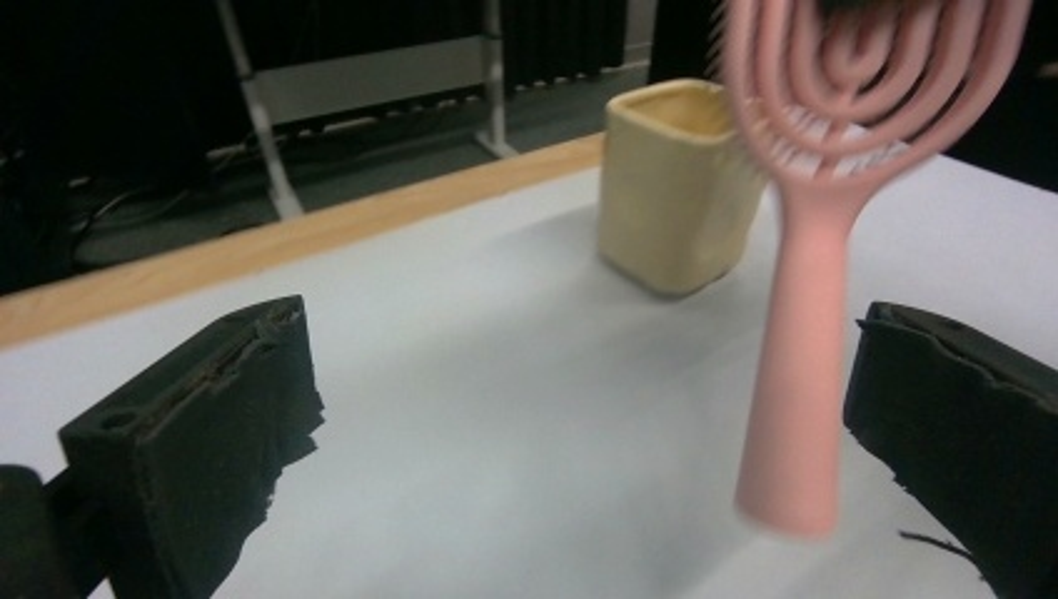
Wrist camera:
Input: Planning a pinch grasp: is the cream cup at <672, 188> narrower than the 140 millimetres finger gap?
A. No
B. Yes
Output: B. Yes
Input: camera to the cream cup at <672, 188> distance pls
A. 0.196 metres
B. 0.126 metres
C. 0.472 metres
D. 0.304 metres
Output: D. 0.304 metres
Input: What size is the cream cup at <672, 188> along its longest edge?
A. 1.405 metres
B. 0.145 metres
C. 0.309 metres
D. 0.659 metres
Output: B. 0.145 metres
